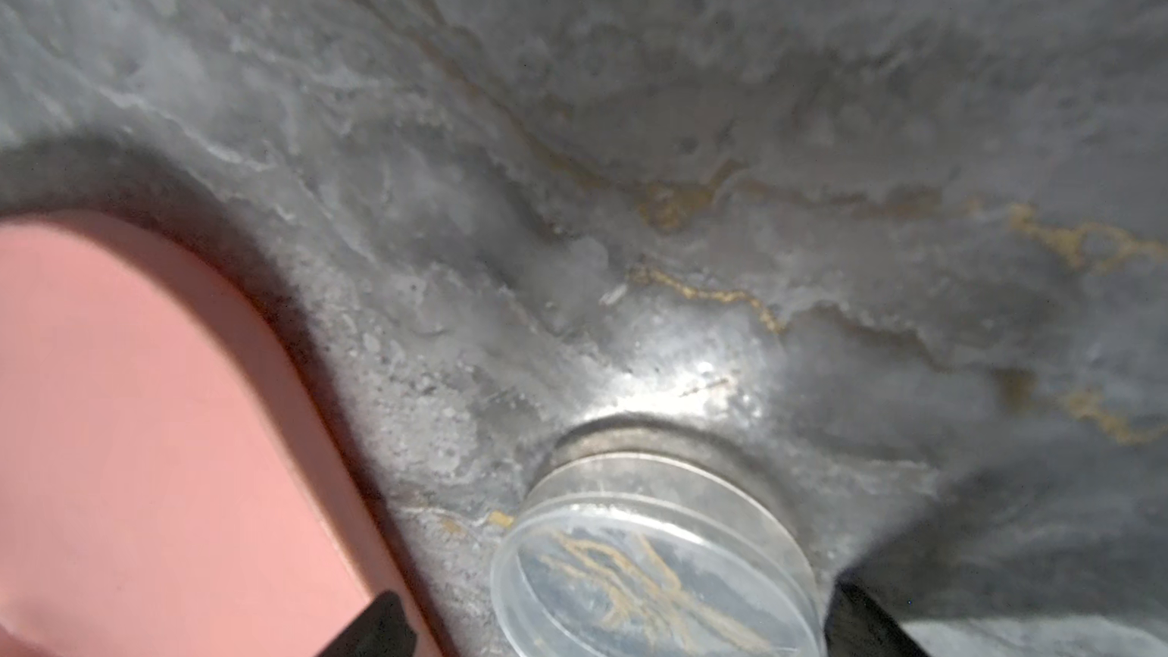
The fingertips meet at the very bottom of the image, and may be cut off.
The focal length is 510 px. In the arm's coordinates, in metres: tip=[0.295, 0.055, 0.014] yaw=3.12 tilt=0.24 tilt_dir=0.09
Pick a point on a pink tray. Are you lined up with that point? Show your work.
Pink tray: at (154, 549)
Spot straight below the gripper: (640, 572)
Offset right in the picture ≈ -0.159 m
Offset up in the picture ≈ -0.044 m, after correcting for the viewing angle (in raw pixels, the point is above the landing spot)
Picture right, in the arm's axes = (cos(yaw), sin(yaw)) = (cos(3.12), sin(3.12)) = (-1.000, 0.022)
Picture up, in the arm's axes = (-sin(yaw), cos(yaw)) = (-0.022, -1.000)
Move = offset right × picture right + offset up × picture up = -0.159 × (-1.000, 0.022) + (-0.044) × (-0.022, -1.000) = (0.160, 0.041) m
Goal = tip + move = (0.295, 0.055) + (0.160, 0.041) = (0.455, 0.096) m
Distance to move = √(0.160² + 0.041²) = 0.165 m
Lined up (within 0.02 m)? 0.165 ≥ 0.02, so no
